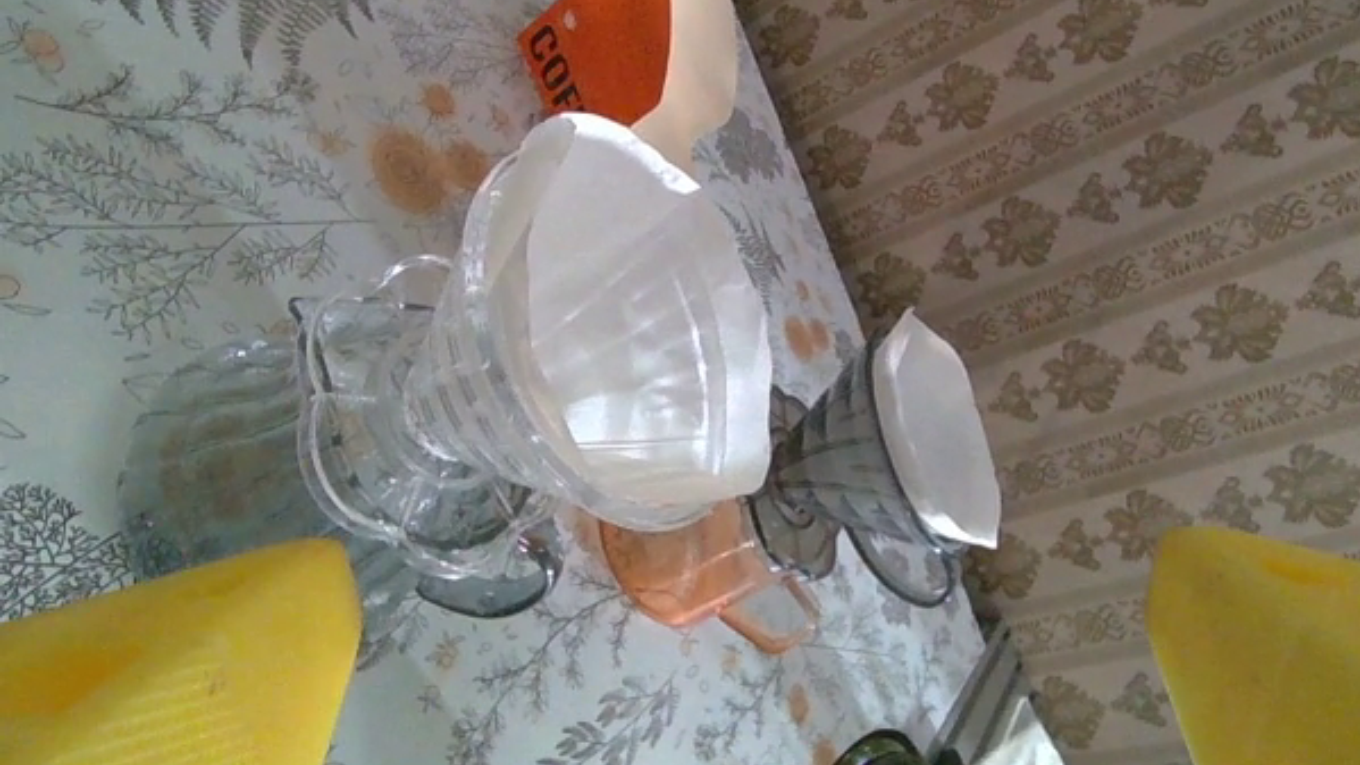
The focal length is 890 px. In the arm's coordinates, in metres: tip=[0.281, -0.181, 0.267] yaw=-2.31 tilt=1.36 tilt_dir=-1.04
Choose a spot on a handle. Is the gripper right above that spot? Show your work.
Handle: at (734, 614)
Going straight down, the gripper lands: below the picture
Error right in the picture ≈ 0.289 m
Error up in the picture ≈ 0.135 m
Picture right, in the arm's axes = (cos(yaw), sin(yaw)) = (cos(-2.31), sin(-2.31)) = (-0.674, -0.739)
Picture up, in the arm's axes = (-sin(yaw), cos(yaw)) = (0.739, -0.674)
Move = error right × picture right + error up × picture up = 0.289 × (-0.674, -0.739) + 0.135 × (0.739, -0.674) = (-0.095, -0.305) m
Target = tip + move = (0.281, -0.181) + (-0.095, -0.305) = (0.186, -0.486) m
Length of the move = √((-0.095)² + (-0.305)²) = 0.319 m
Lined up (within 0.02 m)? 0.319 ≥ 0.02, so no
